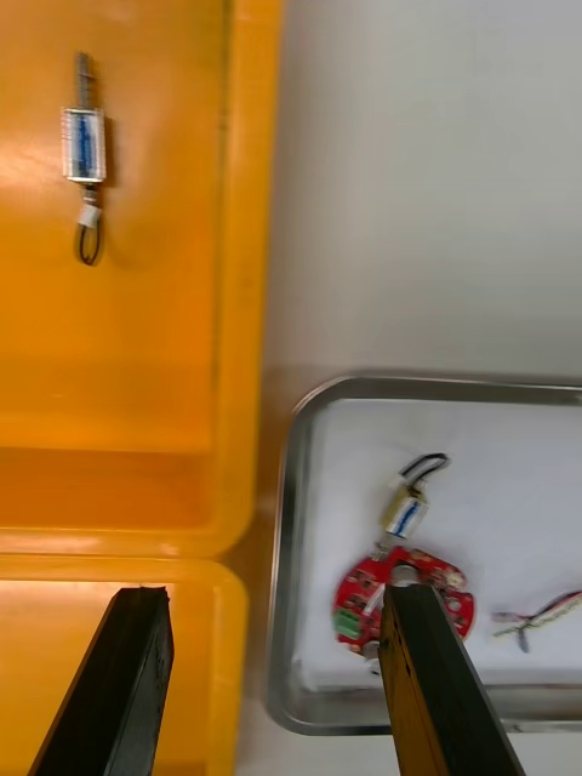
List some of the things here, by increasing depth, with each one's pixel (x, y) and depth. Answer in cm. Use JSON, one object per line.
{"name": "small motor with wire", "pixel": [83, 126], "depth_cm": 20.7}
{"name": "orange plastic bin", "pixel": [129, 384], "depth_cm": 26.2}
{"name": "orange plastic bin", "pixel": [51, 609], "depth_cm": 30.4}
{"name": "small motor with wire", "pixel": [358, 599], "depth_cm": 31.0}
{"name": "red circuit board", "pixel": [358, 602], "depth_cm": 31.1}
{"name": "metal tray", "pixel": [297, 707], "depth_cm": 31.9}

